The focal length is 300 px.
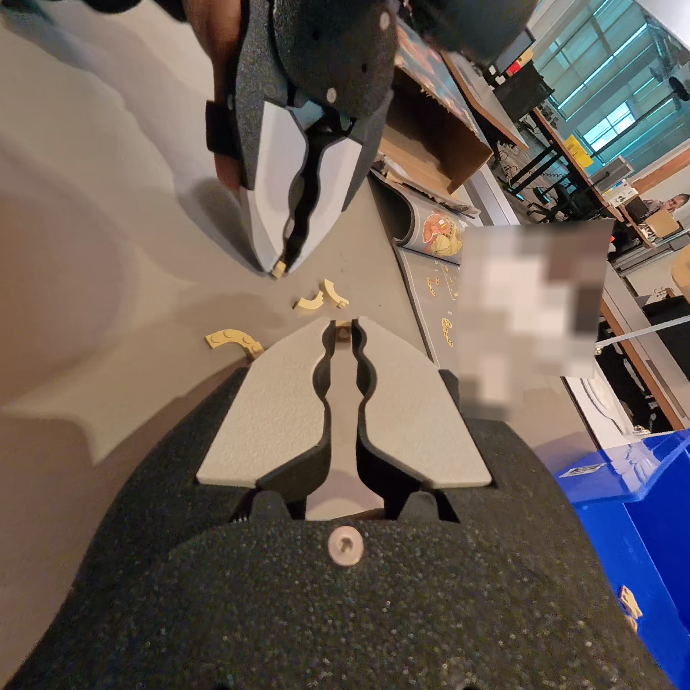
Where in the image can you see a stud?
(343,334)

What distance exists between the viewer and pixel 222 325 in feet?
0.586

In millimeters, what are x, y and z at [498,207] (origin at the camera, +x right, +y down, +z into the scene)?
(319, -287, 611)

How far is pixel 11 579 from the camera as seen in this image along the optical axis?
0.100m

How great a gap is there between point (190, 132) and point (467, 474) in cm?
29.5

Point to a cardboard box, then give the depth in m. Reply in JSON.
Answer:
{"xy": [431, 142], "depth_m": 0.539}

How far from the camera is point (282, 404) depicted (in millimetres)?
82

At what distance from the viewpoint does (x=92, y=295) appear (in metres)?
0.148

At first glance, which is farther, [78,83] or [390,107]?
[390,107]

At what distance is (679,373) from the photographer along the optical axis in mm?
1586

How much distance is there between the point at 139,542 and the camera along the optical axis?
0.175 feet

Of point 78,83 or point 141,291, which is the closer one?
point 141,291

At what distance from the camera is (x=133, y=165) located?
19.1cm

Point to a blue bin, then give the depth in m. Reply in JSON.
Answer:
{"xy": [641, 524], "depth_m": 0.338}

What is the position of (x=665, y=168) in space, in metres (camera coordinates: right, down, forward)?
(4.869, -2.692, 4.463)

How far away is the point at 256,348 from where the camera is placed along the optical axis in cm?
17.8

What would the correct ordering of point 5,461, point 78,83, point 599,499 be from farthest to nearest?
point 78,83, point 599,499, point 5,461

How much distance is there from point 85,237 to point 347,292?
170 millimetres

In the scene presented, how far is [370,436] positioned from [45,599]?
0.426 feet

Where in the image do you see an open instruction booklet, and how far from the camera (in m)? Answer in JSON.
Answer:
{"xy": [431, 294], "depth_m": 0.315}

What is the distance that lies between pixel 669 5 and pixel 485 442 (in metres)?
8.014
